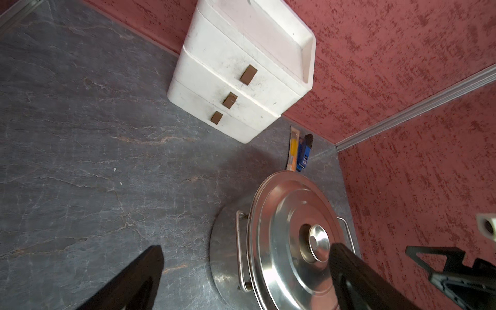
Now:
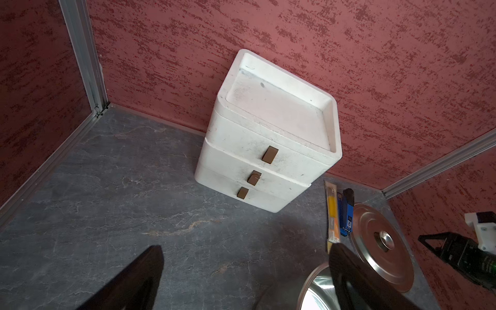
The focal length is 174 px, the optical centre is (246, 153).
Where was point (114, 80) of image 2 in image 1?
out of view
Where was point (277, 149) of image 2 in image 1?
[256, 70]
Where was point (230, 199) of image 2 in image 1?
[203, 124]
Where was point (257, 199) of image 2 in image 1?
[229, 127]
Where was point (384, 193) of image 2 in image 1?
[336, 146]
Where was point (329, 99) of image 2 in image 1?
[310, 36]
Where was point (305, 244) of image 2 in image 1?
[267, 172]
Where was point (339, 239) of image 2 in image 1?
[294, 171]
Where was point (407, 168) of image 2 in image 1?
[358, 125]
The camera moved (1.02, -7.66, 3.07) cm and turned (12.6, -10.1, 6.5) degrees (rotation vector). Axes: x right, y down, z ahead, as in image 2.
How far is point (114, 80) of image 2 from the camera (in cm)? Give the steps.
In image 1: out of view, so can't triangulate
Depth by eye ≈ 49.2 cm
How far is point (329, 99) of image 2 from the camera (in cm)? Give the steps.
In image 1: (310, 36)
Lens distortion: small, but non-square pixels can throw off triangulation
Depth by eye ≈ 44.4 cm
